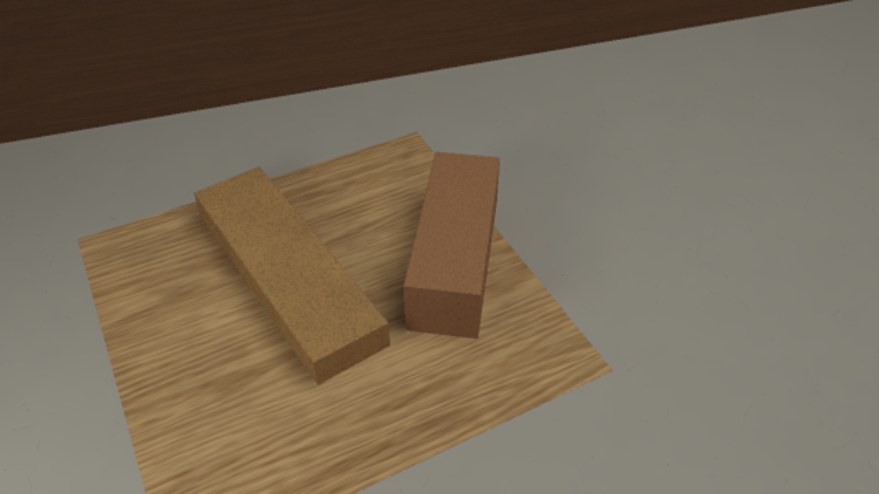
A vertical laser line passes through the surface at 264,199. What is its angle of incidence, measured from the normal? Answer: 0°
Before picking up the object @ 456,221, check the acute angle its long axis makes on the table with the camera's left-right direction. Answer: 82°
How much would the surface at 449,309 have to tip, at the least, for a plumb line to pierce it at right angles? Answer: 90°
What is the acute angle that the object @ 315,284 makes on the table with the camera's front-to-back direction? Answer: 35°
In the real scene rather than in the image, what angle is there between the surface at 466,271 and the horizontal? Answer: 0°
